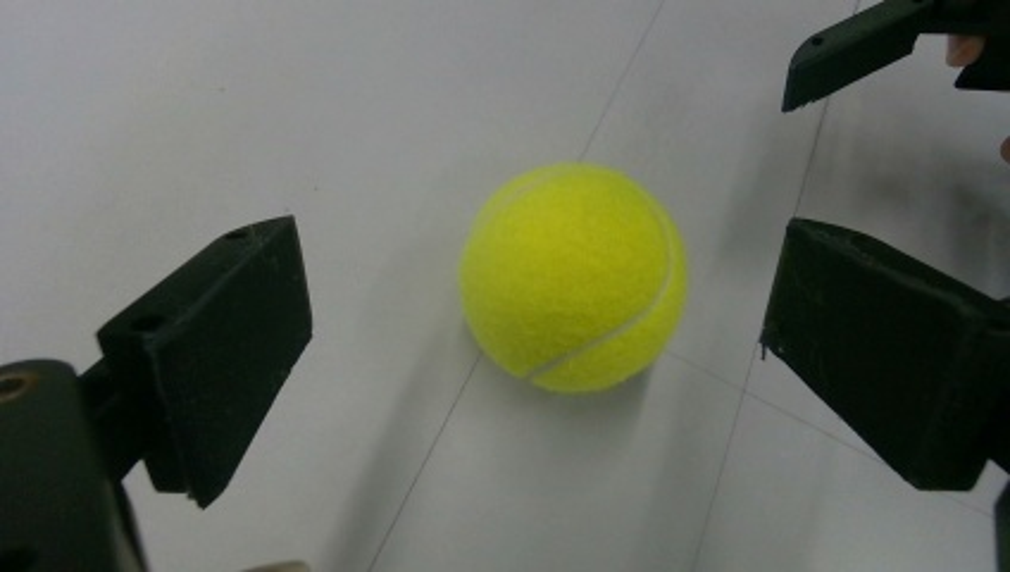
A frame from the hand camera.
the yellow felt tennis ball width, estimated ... 6.1 centimeters
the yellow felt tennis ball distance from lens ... 12.8 centimeters
